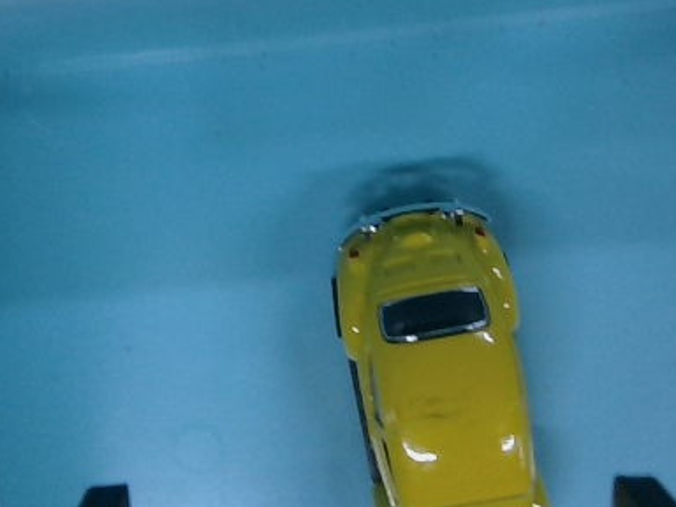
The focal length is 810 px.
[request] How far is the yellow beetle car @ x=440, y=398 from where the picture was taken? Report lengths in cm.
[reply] 20 cm
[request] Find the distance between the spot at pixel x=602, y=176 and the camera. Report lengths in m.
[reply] 0.22 m
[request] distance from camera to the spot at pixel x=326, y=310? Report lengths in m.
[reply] 0.23 m
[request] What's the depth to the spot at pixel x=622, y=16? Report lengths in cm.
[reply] 21 cm
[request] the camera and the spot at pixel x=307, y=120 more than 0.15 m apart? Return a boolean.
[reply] true
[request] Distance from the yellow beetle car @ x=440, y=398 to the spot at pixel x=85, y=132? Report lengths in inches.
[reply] 5 in
